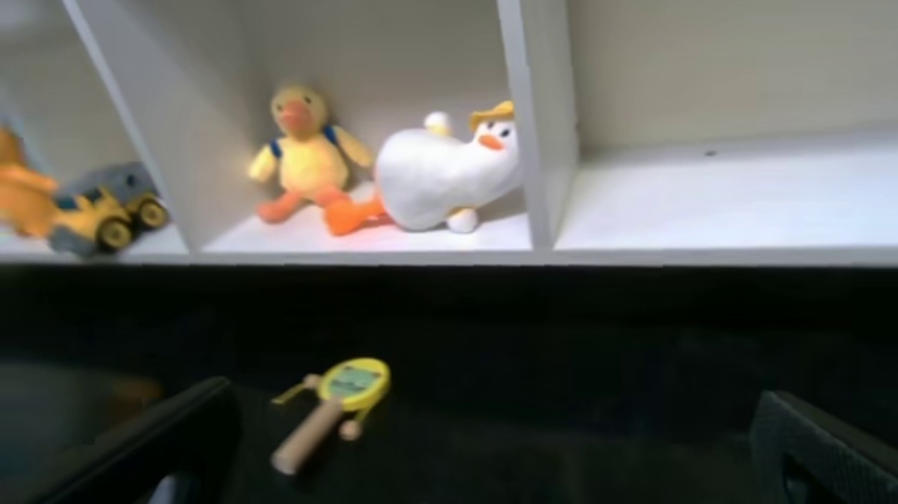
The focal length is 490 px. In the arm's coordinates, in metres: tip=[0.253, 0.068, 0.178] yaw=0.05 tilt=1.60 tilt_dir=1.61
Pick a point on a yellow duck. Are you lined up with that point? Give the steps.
Yellow duck: at (301, 154)
Going straight down, the gripper lands: below the picture
Offset right in the picture: about -0.176 m
Offset up in the picture: about 0.371 m
Picture right, in the arm's axes = (cos(yaw), sin(yaw)) = (cos(0.05), sin(0.05)) = (0.999, 0.050)
Picture up, in the arm's axes = (-sin(yaw), cos(yaw)) = (-0.050, 0.999)
Move = offset right * picture right + offset up * picture up = -0.176 * (0.999, 0.050) + 0.371 * (-0.050, 0.999) = (-0.194, 0.362) m
Goal = tip + move = (0.253, 0.068) + (-0.194, 0.362) = (0.059, 0.430) m
Length of the move = sqrt((-0.194)^2 + 0.362^2) = 0.411 m
Lined up (within 0.02 m)? 0.411 >= 0.02, so no
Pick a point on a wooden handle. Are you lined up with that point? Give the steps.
Wooden handle: at (304, 439)
Going straight down, the gripper lands: below the picture
Offset right in the picture: about -0.141 m
Offset up in the picture: about 0.141 m
Picture right, in the arm's axes = (cos(yaw), sin(yaw)) = (cos(0.05), sin(0.05)) = (0.999, 0.050)
Picture up, in the arm's axes = (-sin(yaw), cos(yaw)) = (-0.050, 0.999)
Move = offset right * picture right + offset up * picture up = -0.141 * (0.999, 0.050) + 0.141 * (-0.050, 0.999) = (-0.148, 0.134) m
Goal = tip + move = (0.253, 0.068) + (-0.148, 0.134) = (0.105, 0.202) m
Length of the move = sqrt((-0.148)^2 + 0.134^2) = 0.200 m
Lined up (within 0.02 m)? 0.200 >= 0.02, so no
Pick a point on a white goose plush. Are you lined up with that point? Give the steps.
White goose plush: at (441, 176)
Going straight down, the gripper lands: below the picture
Offset right in the picture: about -0.032 m
Offset up in the picture: about 0.255 m
Picture right, in the arm's axes = (cos(yaw), sin(yaw)) = (cos(0.05), sin(0.05)) = (0.999, 0.050)
Picture up, in the arm's axes = (-sin(yaw), cos(yaw)) = (-0.050, 0.999)
Move = offset right * picture right + offset up * picture up = -0.032 * (0.999, 0.050) + 0.255 * (-0.050, 0.999) = (-0.045, 0.253) m
Goal = tip + move = (0.253, 0.068) + (-0.045, 0.253) = (0.208, 0.321) m
Length of the move = sqrt((-0.045)^2 + 0.253^2) = 0.257 m
Lined up (within 0.02 m)? 0.257 >= 0.02, so no
